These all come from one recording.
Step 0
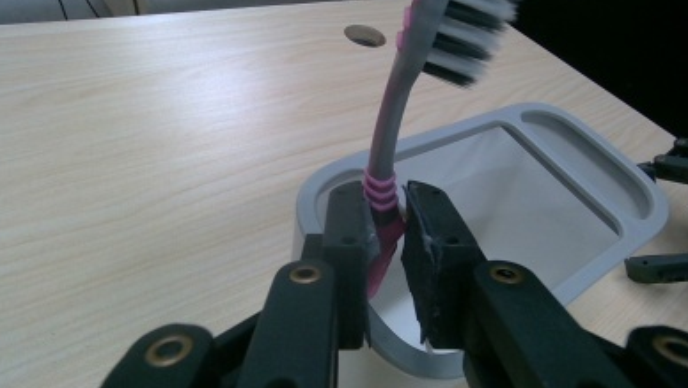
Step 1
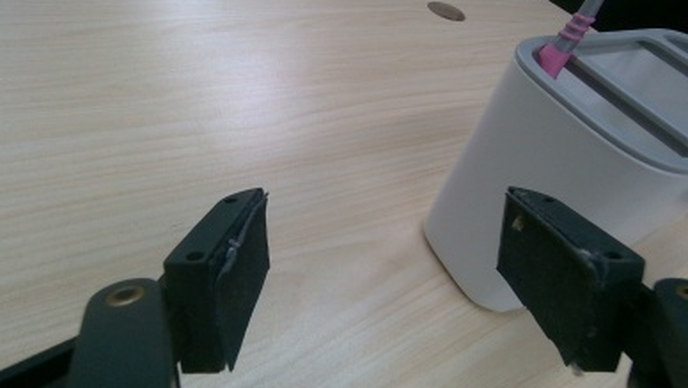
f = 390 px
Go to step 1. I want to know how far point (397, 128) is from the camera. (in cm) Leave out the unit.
28.1
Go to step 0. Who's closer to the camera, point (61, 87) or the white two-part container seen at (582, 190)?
white two-part container seen at (582, 190)
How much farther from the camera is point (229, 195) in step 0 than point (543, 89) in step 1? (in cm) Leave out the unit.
12.3
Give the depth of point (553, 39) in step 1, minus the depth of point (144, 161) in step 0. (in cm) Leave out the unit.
-10.8
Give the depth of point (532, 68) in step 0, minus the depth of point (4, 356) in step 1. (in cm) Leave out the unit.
31.7
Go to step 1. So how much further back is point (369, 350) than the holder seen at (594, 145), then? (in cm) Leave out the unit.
5.2
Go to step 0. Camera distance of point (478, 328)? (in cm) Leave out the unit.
7.2
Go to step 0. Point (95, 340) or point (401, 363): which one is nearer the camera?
point (401, 363)
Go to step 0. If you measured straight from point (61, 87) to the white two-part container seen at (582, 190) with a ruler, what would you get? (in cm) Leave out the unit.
34.4
